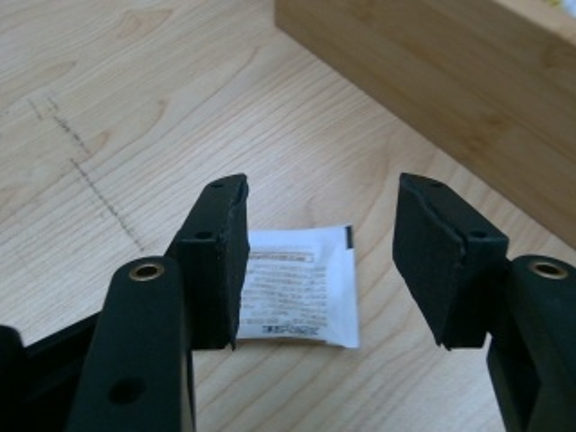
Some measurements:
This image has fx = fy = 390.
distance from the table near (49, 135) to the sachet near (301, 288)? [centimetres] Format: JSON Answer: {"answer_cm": 14.7}
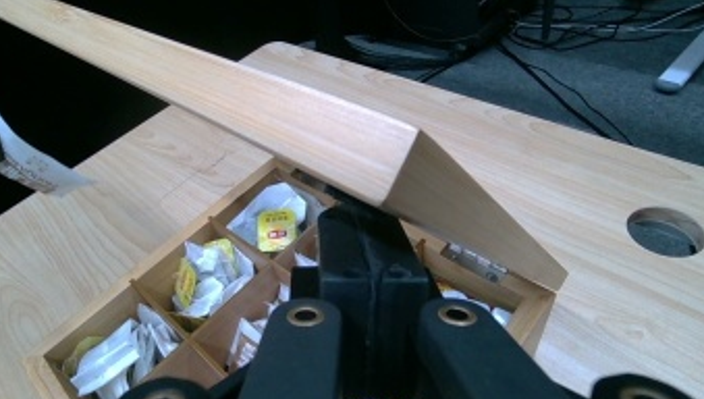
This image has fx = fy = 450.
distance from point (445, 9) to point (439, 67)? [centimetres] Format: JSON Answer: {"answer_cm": 20.4}
